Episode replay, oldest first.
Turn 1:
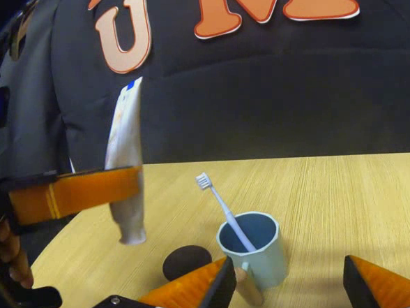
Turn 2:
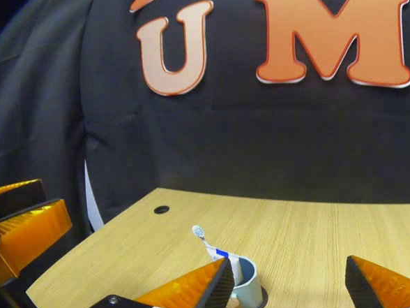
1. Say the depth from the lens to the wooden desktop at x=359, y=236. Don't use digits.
forty-one centimetres
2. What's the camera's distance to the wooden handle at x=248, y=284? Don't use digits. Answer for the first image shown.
eighteen centimetres
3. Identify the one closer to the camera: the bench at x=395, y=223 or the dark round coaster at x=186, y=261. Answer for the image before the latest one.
the bench
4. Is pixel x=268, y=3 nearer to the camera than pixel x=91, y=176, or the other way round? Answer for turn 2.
pixel x=268, y=3
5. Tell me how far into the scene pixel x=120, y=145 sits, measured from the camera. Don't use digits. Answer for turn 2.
seventy-seven centimetres
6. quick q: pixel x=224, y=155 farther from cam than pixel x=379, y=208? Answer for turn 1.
yes
